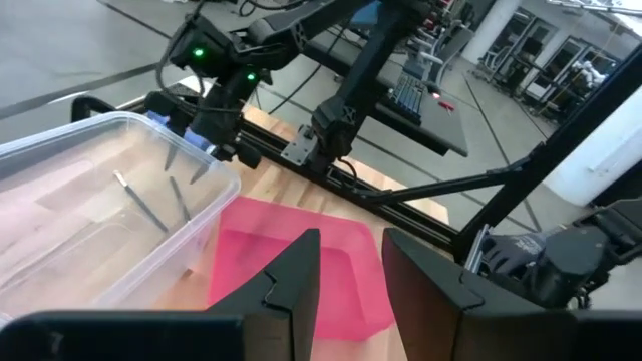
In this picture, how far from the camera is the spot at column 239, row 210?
0.502 metres.

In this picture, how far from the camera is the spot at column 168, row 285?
0.408 metres.

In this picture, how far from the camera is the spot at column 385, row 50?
0.576 metres.

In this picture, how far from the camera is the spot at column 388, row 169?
2.750 metres.

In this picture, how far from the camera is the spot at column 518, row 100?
5.849 metres.

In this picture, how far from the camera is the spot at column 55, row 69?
2.008 metres.

